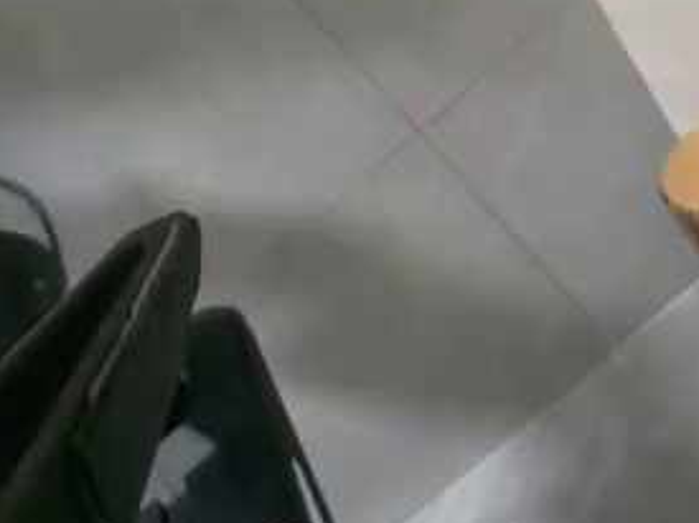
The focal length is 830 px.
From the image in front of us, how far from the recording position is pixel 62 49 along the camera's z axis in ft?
1.87

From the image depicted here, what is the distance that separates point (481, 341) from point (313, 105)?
320 millimetres

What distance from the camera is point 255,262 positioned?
71.2 centimetres

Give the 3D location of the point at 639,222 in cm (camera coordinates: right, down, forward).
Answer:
(28.2, -3.9, 78.5)

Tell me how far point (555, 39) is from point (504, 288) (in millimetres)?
253

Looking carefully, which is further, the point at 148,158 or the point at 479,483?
the point at 479,483

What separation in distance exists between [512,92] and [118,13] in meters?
0.30

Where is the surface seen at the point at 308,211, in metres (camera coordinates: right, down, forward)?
(-0.031, -0.041, 0.692)

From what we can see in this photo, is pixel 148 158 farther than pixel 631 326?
No

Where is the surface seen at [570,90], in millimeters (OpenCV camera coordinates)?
(184, -143, 675)

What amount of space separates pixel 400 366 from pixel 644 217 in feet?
0.92

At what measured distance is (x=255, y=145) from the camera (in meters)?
0.65

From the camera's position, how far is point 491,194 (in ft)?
2.37

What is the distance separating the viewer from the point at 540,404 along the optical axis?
2.995 ft

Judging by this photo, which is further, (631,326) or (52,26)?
(631,326)

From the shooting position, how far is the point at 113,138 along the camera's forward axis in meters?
0.62

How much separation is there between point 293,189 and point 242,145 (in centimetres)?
5.6

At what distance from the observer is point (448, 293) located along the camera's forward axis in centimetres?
78.2

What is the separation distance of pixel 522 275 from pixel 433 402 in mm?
174

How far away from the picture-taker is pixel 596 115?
27.40 inches

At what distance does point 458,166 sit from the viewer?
27.44 inches
